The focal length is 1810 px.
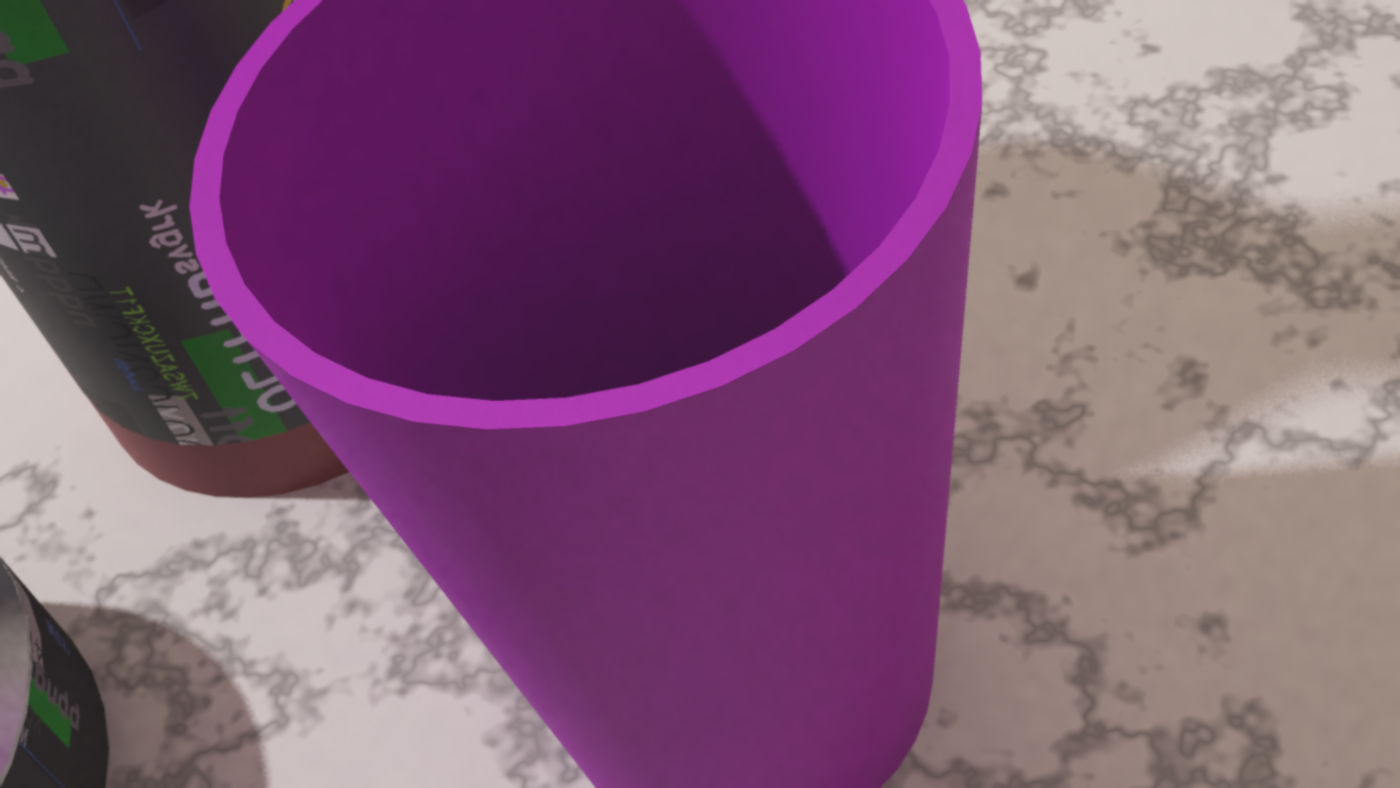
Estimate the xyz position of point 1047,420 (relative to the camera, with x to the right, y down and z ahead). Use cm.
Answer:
(5.4, 0.4, 28.2)

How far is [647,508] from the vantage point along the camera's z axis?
0.542 ft

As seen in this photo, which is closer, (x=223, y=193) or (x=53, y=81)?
(x=223, y=193)

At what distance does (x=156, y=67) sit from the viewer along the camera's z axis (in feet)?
0.759

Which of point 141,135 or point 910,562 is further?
point 141,135

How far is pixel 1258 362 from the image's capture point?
0.924 ft

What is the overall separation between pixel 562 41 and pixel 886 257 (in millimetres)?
71

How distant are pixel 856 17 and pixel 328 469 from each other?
0.138 m

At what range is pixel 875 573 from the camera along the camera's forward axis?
197mm

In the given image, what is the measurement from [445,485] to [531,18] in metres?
0.068

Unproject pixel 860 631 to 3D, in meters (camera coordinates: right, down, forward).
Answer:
(0.018, 0.027, 0.205)

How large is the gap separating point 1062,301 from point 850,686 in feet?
0.341

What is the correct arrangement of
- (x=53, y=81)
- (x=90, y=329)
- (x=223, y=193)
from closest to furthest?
(x=223, y=193), (x=53, y=81), (x=90, y=329)

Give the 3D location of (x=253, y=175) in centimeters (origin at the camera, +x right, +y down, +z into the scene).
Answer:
(-4.6, -2.3, 18.6)

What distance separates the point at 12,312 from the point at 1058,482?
19.4 cm

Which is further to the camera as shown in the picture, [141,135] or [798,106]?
[141,135]

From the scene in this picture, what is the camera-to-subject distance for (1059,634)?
25.8 centimetres

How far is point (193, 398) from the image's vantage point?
10.92 inches

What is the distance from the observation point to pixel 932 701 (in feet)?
0.837

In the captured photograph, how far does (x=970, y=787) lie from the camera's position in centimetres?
24.6

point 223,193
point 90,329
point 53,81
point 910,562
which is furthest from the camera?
point 90,329

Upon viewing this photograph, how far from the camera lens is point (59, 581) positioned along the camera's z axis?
0.966ft
